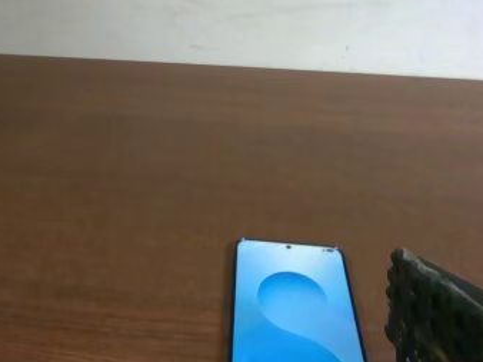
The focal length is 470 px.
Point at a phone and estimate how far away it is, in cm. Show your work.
Location: (296, 336)
Endpoints: (233, 306), (353, 306)
Apparent span = 353 − 233 = 120 px
True span ≈ 7.4 cm
Distance = focal length × true span / apparent span = 470 × 7.4 / 120 = 29.0 cm
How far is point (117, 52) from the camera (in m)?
0.627
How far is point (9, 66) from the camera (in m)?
0.613
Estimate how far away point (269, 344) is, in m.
0.265
